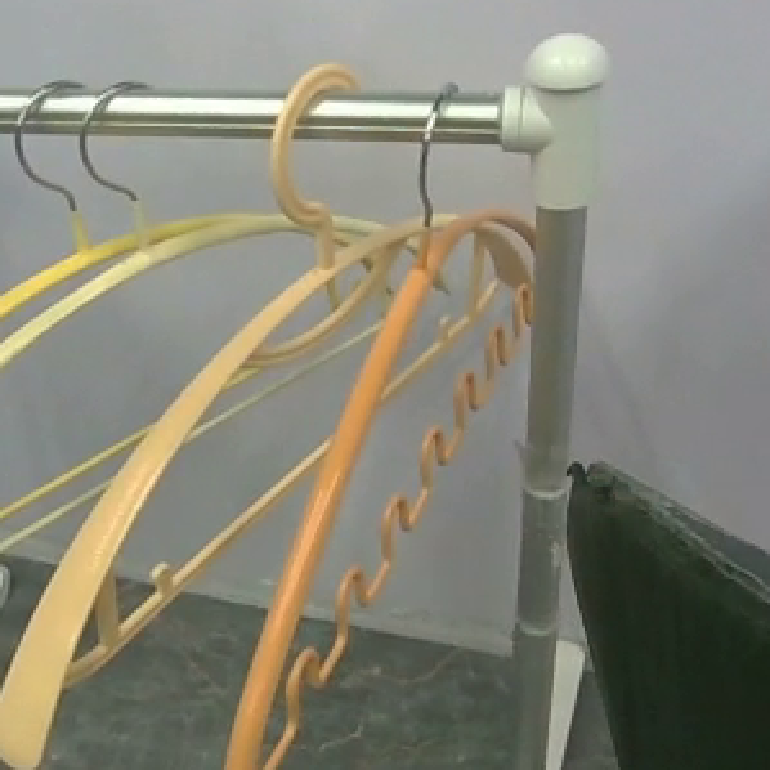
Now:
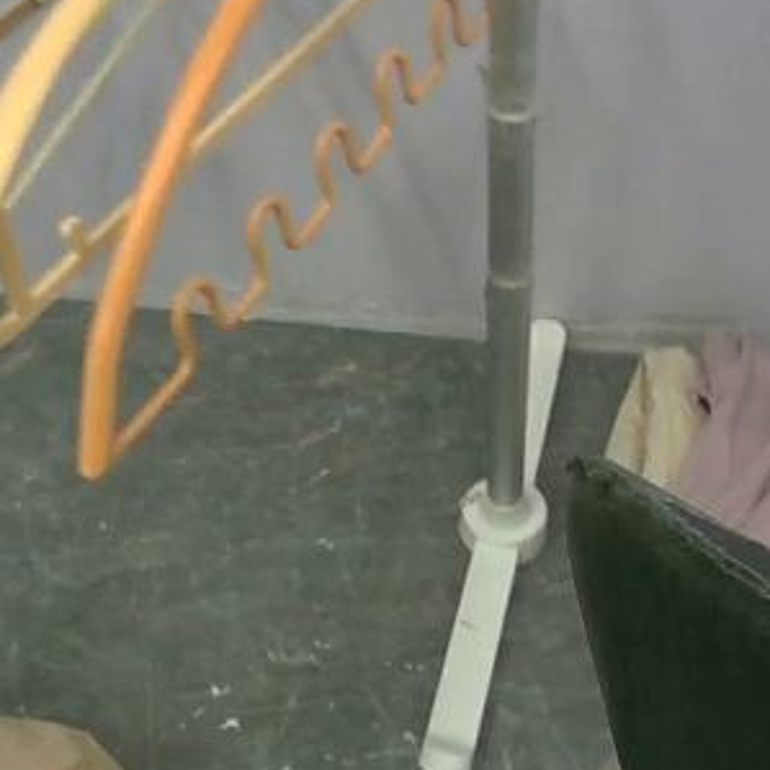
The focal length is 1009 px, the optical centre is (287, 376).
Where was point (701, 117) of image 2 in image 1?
[714, 472]
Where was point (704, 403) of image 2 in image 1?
hidden
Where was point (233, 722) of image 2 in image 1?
out of view
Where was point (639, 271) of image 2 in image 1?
hidden
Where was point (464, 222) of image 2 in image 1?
[492, 544]
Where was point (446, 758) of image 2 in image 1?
out of view
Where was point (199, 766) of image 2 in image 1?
out of view
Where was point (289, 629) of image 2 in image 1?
out of view
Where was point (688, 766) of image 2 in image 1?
on the gripper
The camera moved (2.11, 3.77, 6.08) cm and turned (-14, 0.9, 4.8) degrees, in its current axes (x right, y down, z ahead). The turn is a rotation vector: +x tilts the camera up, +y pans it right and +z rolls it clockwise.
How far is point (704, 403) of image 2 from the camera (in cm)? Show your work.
In image 1: hidden, so can't triangulate
Estimated depth: about 69.0 cm
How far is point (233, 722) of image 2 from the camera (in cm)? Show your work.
In image 1: out of view, so can't triangulate
Estimated depth: about 63.1 cm
